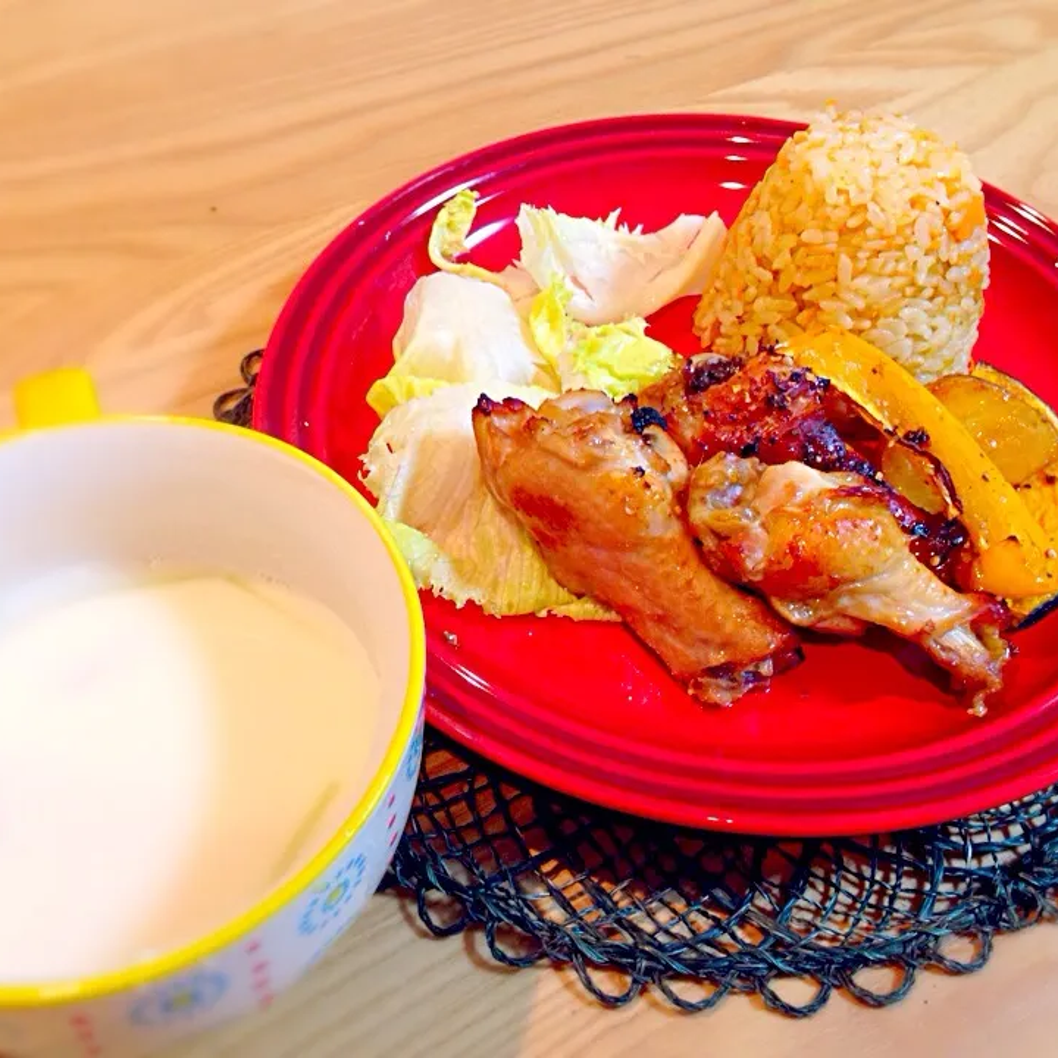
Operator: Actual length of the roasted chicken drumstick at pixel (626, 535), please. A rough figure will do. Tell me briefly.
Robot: Around 92 mm long.
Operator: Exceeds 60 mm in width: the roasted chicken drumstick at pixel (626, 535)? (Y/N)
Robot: N
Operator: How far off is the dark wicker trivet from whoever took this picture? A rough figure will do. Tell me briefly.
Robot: 360 mm or so.
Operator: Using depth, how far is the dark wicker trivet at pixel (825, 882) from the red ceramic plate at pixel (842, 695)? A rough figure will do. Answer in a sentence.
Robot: I get 47 mm.
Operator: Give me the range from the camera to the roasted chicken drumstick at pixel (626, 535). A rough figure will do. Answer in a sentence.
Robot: The camera is 380 mm from the roasted chicken drumstick at pixel (626, 535).
